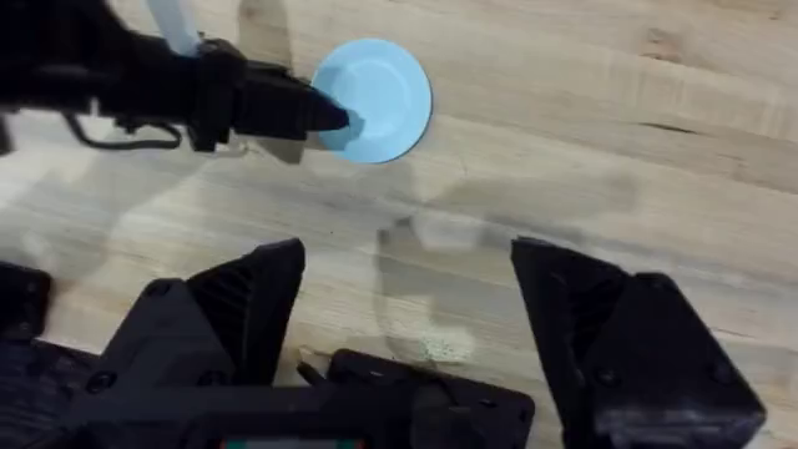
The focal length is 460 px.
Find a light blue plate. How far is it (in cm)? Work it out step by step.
Pixel: (369, 75)
Edges: (364, 39), (382, 161)
Size in the image = √((382 - 364)² + (161 - 39)²) = 123 px
Physical size ≈ 11.4 cm
Distance from the camera = focal length · physical size / size in the image = 460 · 11.4 / 123 = 42.6 cm
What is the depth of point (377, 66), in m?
0.424
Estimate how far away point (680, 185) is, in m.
0.421
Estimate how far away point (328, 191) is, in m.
0.440
